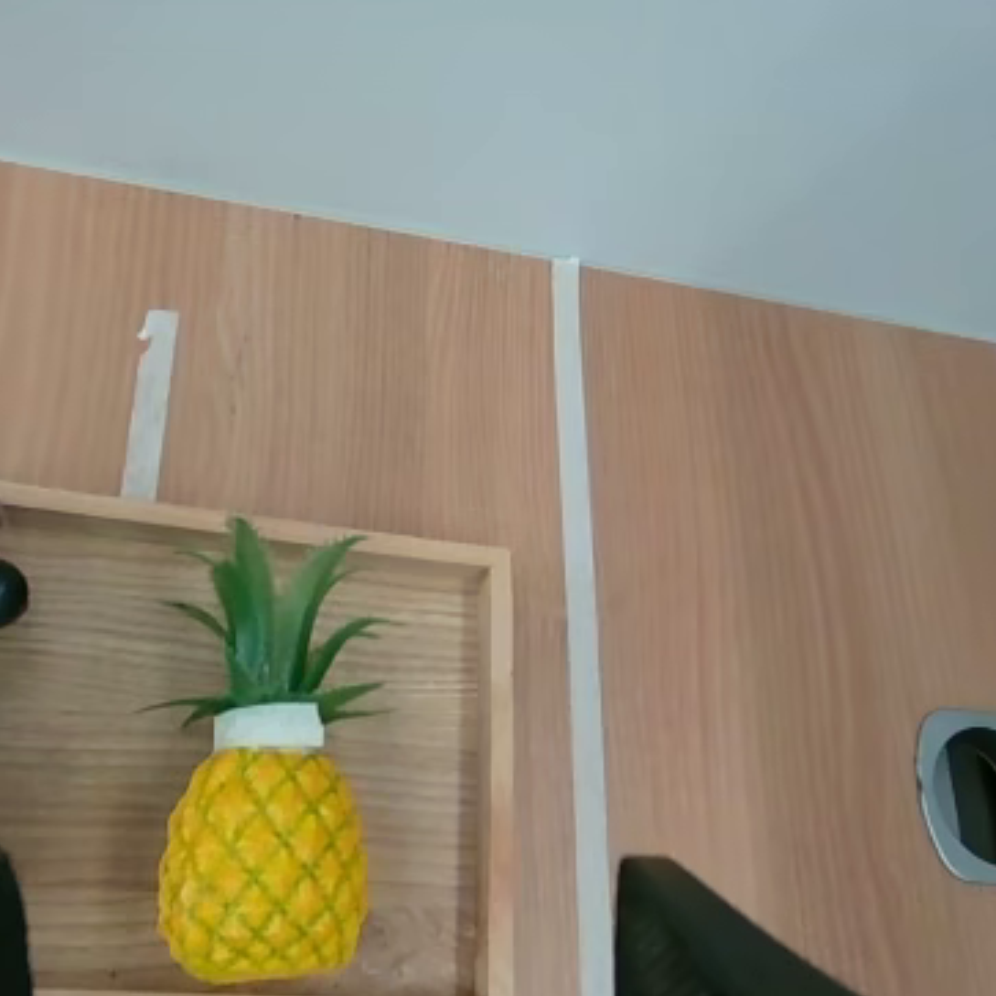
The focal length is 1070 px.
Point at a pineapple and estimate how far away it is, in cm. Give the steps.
Pixel: (264, 857)
Edges: (254, 977), (278, 588)
Apparent size = sqrt((278 - 254)**2 + (977 - 588)**2) = 390 px
True size ~ 11.0 cm
Distance = focal length * true size / apparent size = 1070 * 11.0 / 390 = 30.2 cm
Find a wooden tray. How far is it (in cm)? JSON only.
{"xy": [58, 761], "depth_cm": 32.9}
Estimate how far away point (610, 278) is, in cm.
46.5
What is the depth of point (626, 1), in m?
0.348
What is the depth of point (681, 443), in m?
0.442
